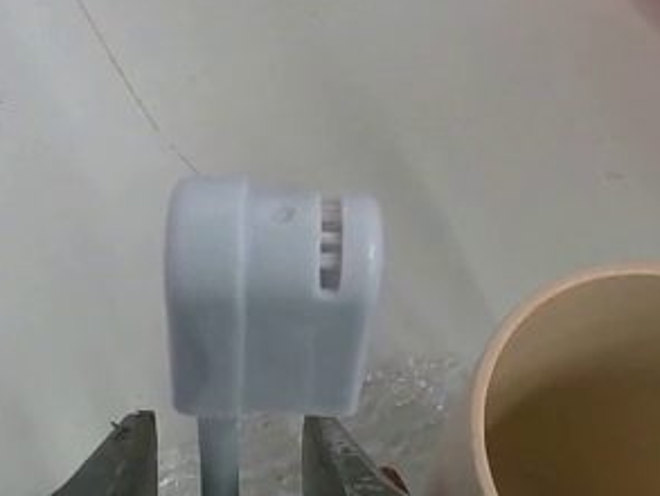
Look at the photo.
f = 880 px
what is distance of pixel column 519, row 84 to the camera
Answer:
35.3 cm
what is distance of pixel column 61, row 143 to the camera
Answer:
31.4 cm
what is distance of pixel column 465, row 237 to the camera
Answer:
31.6 cm
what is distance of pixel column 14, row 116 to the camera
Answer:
31.6 cm
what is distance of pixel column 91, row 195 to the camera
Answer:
30.5 cm
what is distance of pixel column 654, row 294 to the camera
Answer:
19.4 cm
